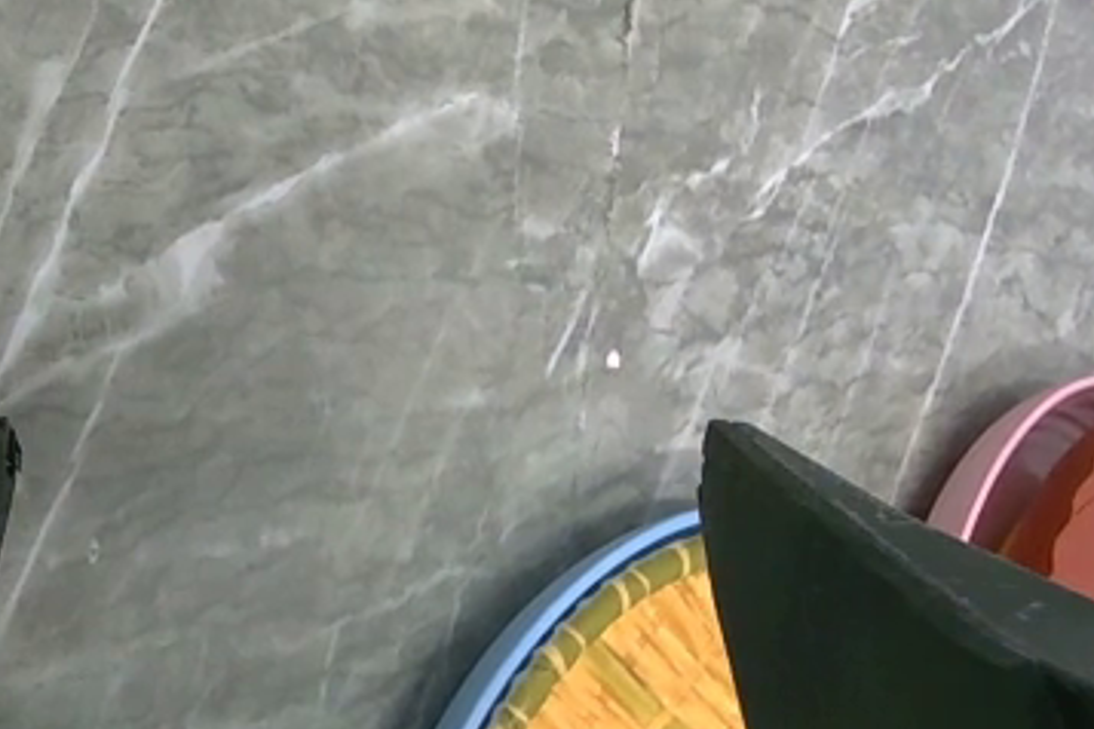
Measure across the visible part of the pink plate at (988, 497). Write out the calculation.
Actual size ≈ 2.3 cm
Edge pixels: (998, 420), (1050, 472)
Size in the image = √((1050 − 998)² + (472 − 420)²) = 74 px
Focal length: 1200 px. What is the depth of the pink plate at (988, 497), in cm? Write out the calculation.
Depth = focal length × actual size / size in the image = 1200 × 2.3 / 74 = 37.3 cm
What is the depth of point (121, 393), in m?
0.23
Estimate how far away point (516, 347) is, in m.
0.29
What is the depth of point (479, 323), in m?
0.28
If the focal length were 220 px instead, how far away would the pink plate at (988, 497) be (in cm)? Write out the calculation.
Depth = focal length × actual size / size in the image = 220 × 2.3 / 74 = 6.8 cm
